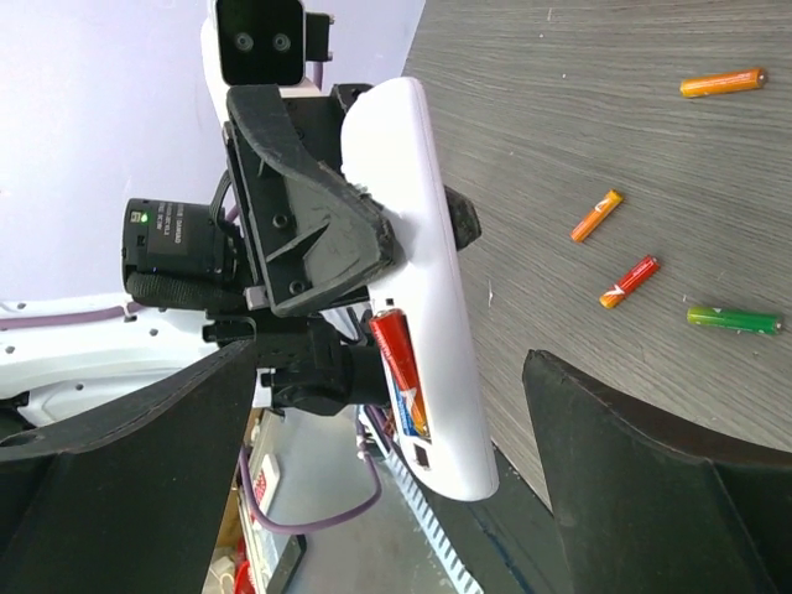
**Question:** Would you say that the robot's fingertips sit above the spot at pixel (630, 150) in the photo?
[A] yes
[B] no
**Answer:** [B] no

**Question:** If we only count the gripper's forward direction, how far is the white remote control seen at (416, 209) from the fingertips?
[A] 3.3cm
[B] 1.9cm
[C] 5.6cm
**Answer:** [A] 3.3cm

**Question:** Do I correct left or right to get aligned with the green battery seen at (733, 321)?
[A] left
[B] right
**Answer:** [B] right

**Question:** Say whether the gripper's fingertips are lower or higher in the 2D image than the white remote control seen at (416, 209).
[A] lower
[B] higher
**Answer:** [A] lower

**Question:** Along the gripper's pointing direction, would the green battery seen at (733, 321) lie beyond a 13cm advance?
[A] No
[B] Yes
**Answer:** [A] No

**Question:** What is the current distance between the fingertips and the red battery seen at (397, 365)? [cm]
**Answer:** 1.1cm

